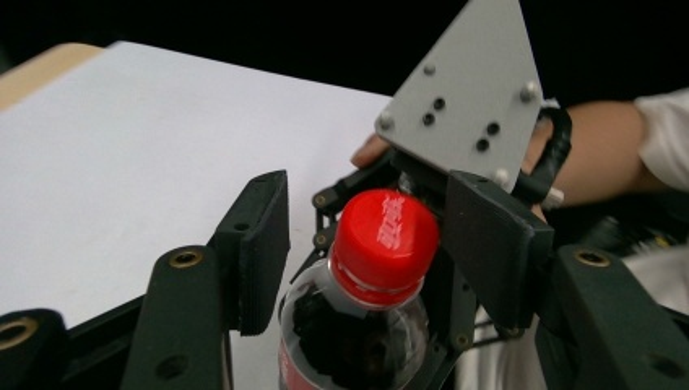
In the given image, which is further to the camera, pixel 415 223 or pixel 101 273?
pixel 101 273

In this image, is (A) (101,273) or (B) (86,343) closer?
(B) (86,343)

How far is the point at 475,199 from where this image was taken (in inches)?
3.49

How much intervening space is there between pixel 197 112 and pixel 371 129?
0.228 metres

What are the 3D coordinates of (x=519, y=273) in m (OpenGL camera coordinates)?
(0.037, -0.017, -0.075)

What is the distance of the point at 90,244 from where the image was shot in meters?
0.310

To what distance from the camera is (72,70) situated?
0.477 meters

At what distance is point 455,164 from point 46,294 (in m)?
0.326

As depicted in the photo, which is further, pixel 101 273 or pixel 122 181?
pixel 122 181

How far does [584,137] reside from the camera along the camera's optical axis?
354mm

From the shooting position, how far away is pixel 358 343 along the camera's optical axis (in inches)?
4.66

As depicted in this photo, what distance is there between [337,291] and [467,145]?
0.068 m

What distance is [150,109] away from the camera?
1.456 feet

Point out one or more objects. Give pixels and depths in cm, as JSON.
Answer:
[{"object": "red cap", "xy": [384, 238], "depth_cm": 9.2}]

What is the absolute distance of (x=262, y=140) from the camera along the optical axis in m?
0.435

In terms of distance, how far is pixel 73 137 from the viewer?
1.293 feet

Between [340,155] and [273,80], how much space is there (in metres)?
0.186

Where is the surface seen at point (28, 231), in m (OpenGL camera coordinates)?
(-0.280, -0.032, -0.310)
